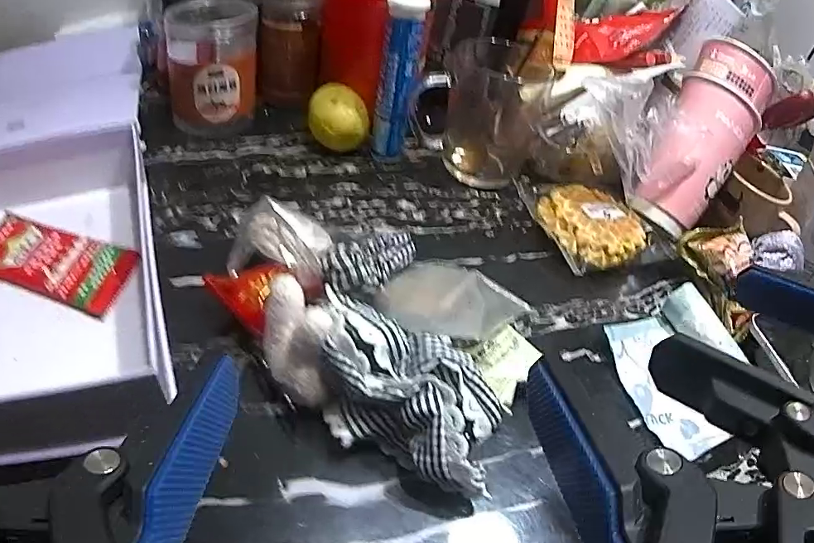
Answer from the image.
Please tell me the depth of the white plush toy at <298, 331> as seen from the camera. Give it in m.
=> It's 0.234 meters away.
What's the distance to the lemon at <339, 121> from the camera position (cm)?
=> Estimated at 41.9 centimeters.
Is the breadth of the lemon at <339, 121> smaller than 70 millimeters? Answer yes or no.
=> Yes.
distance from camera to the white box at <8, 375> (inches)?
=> Roughly 9.2 inches from the viewpoint.
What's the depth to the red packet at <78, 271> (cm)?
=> 28.8 centimeters.
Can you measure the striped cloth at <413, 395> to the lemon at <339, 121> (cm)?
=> ~26.2 centimeters
